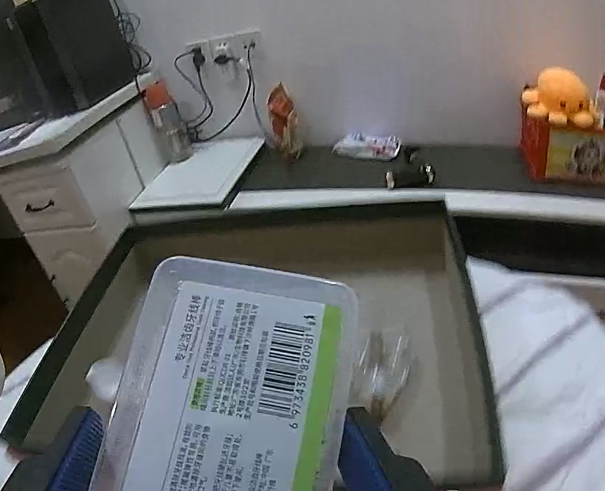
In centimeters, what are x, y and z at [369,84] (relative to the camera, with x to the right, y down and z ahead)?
(20.9, -47.0, 126.1)

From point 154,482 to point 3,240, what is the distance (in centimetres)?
258.5

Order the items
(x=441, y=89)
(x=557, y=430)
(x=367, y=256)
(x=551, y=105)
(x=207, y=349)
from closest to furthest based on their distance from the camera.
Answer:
(x=207, y=349), (x=557, y=430), (x=367, y=256), (x=551, y=105), (x=441, y=89)

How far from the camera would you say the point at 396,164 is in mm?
1206

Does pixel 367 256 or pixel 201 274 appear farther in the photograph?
pixel 367 256

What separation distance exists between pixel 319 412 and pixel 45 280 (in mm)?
2016

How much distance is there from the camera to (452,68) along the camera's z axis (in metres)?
1.169

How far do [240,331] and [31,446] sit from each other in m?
0.188

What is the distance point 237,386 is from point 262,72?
1.327m

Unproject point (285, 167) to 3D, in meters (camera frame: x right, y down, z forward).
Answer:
(-0.045, -0.225, 1.298)

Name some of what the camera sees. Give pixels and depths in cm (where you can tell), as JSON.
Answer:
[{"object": "clear plastic box", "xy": [225, 431]}, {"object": "striped bedsheet", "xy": [592, 401], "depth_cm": 23.6}, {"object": "tray", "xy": [474, 357], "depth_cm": 24.3}]

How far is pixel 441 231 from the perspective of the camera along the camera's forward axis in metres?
0.353

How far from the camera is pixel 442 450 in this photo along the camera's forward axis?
0.232m

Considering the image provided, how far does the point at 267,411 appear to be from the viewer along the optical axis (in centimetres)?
10.3

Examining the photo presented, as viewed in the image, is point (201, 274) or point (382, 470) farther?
point (201, 274)

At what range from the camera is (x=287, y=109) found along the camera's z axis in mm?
1279

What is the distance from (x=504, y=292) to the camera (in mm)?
331

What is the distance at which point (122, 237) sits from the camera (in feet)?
1.252
